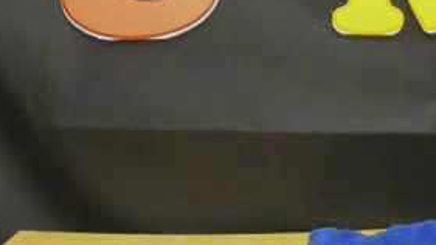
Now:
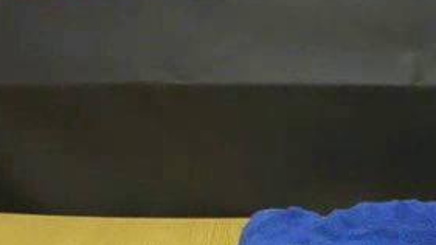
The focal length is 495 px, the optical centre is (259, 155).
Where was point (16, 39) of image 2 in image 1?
[104, 86]
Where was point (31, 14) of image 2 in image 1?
[117, 65]
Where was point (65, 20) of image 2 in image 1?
[150, 72]
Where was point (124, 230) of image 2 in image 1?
out of view
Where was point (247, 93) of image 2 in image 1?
[305, 138]
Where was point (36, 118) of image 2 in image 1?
[126, 154]
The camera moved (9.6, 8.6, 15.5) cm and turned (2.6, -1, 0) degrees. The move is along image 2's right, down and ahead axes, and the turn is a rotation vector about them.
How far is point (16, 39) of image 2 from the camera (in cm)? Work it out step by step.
Match in image 1: (104, 86)
Lens distortion: too large to triangulate
Depth: about 58.5 cm
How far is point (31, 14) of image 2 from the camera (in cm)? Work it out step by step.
Match in image 1: (117, 65)
Lens distortion: too large to triangulate
Depth: about 58.4 cm
